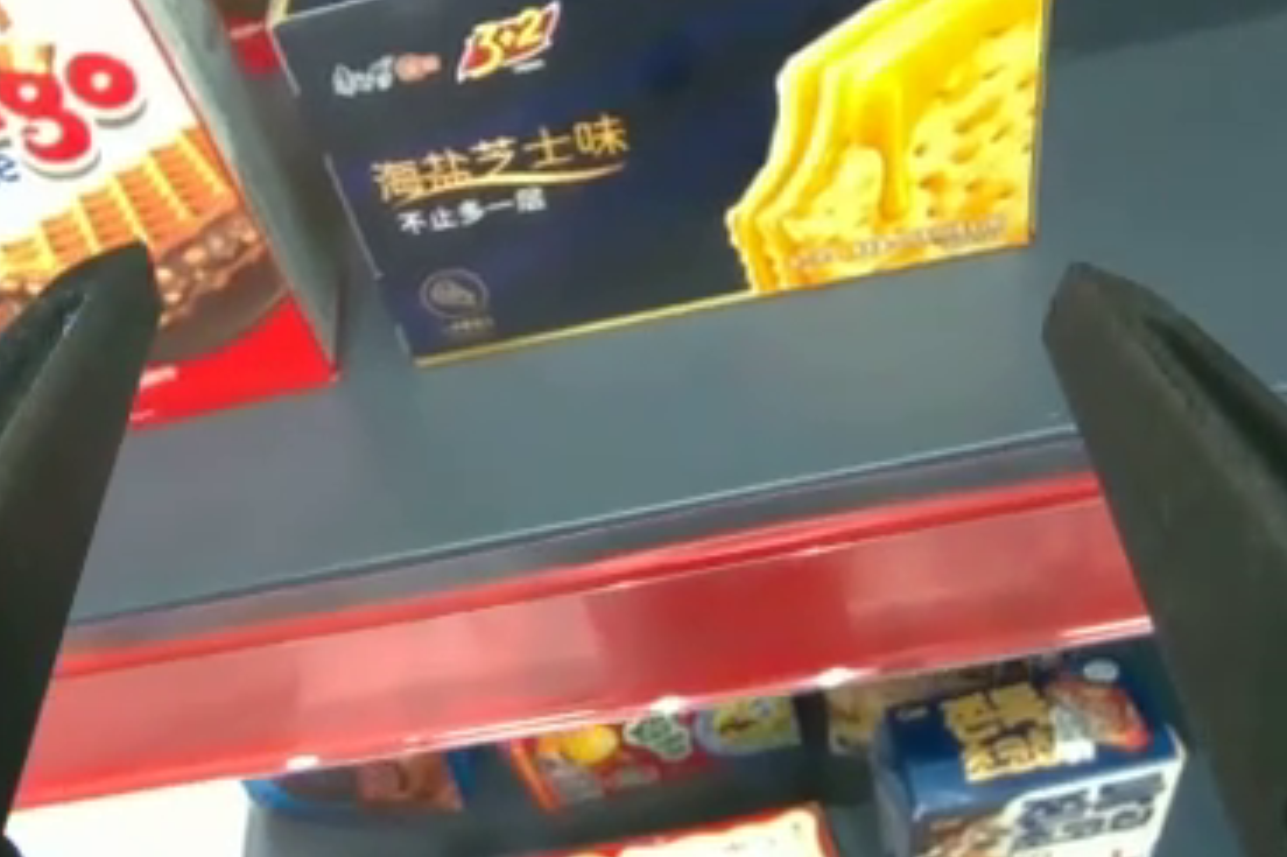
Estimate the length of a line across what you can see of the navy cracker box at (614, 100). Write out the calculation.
Physical size ≈ 16.0 cm
Opposite edges: (328, 164), (1049, 4)
Size in the image = √((1049 - 328)² + (164 - 4)²) = 739 px
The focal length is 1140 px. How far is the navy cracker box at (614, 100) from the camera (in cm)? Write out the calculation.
Depth = focal length × physical size / size in the image = 1140 × 16.0 / 739 = 24.7 cm
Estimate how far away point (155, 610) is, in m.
0.270
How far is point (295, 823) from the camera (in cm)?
66.8
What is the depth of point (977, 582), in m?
0.247
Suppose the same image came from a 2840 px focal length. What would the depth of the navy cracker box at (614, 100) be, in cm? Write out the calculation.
Depth = focal length × physical size / size in the image = 2840 × 16.0 / 739 = 61.5 cm
